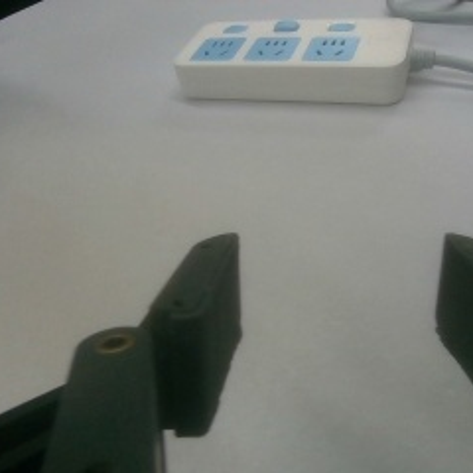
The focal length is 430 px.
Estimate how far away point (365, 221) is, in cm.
22.3
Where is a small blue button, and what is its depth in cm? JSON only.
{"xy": [288, 24], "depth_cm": 32.2}
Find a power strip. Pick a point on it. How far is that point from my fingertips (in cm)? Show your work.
Where the fingertips would meet: pixel (334, 261), depth ≈ 11.2 cm
Power strip: pixel (334, 62), depth ≈ 27.7 cm
Ahead = object depth - fingertip depth = 27.7 - 11.2 = 16.5 cm
Right of the fingertips ≈ 1.3 cm
Down from the fingertips ≈ -12.0 cm
Distance = sqrt(ahead^2 + right^2 + down^2) = sqrt(16.5^2 + 1.3^2 + (-12.0)^2) = 20.4 cm
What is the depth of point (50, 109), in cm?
34.7
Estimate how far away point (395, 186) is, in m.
0.238
